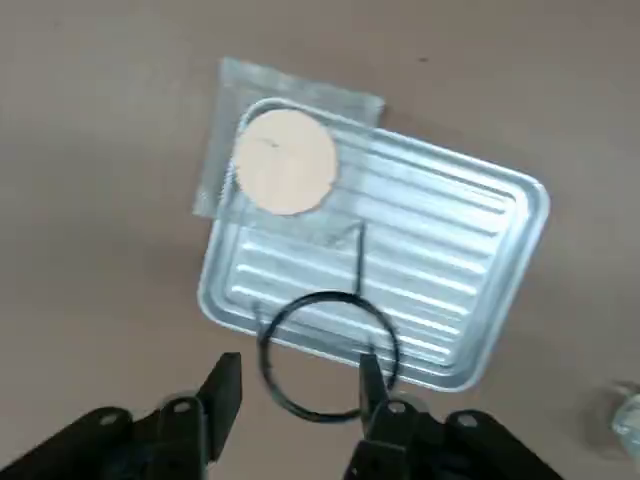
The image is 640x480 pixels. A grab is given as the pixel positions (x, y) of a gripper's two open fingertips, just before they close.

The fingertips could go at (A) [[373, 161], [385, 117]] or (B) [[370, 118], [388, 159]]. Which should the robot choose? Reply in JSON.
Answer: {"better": "A", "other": "slips"}

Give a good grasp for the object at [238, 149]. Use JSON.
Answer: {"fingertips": [[326, 364], [336, 334]]}

